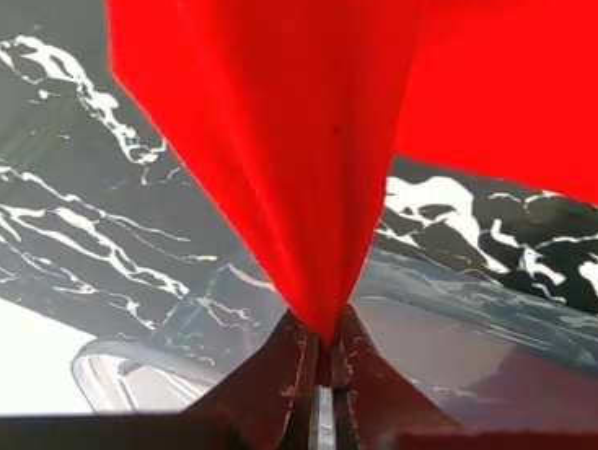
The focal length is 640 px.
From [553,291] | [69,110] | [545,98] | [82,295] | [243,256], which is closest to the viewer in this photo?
[545,98]

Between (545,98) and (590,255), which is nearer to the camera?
(545,98)

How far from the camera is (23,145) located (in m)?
0.297

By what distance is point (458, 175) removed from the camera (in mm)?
204

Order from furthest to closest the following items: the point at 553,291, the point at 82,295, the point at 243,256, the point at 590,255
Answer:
the point at 82,295 > the point at 243,256 > the point at 553,291 > the point at 590,255

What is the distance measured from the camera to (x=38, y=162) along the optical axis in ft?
0.994

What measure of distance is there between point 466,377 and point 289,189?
139 millimetres

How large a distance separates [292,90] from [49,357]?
0.440m

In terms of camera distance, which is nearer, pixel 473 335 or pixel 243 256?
pixel 473 335

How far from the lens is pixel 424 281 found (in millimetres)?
244

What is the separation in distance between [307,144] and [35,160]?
0.216 metres

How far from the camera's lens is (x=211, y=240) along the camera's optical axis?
0.295 meters

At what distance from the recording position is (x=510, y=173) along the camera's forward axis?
193mm

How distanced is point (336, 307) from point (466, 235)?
0.113 metres

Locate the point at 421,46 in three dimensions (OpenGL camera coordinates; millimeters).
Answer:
(34, 49, -173)

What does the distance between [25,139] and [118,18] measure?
120mm

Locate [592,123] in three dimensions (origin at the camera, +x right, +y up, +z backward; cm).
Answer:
(8.0, 2.8, -16.9)

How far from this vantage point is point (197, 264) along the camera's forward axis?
12.44 inches

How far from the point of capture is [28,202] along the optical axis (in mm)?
337

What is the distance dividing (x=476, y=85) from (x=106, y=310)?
11.71 inches

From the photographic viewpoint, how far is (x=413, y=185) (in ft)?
0.711

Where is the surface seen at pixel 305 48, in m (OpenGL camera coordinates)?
(0.001, 0.035, -0.127)

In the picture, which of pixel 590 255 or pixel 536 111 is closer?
pixel 536 111
